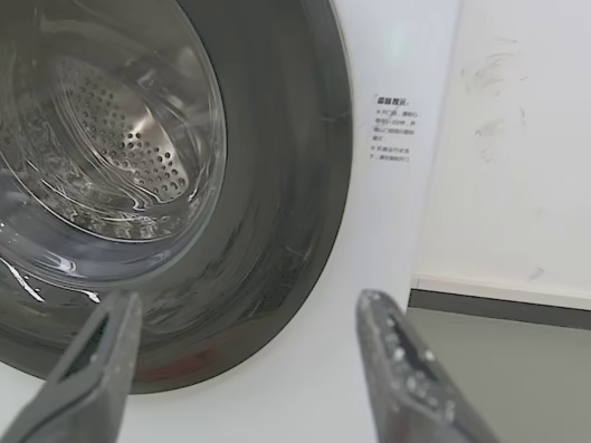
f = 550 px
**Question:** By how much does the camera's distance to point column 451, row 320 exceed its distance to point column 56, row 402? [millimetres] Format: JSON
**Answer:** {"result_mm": 1070}

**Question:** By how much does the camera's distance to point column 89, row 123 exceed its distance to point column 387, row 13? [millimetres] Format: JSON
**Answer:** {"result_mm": 116}

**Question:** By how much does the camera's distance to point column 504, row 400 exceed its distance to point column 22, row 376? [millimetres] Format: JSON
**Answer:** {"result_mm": 332}

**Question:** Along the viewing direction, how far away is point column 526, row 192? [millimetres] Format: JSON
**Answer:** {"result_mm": 1057}

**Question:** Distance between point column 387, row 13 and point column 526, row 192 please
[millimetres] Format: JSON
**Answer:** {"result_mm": 757}

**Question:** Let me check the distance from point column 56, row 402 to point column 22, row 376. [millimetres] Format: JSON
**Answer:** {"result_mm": 610}

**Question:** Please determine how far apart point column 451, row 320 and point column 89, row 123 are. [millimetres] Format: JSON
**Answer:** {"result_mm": 868}

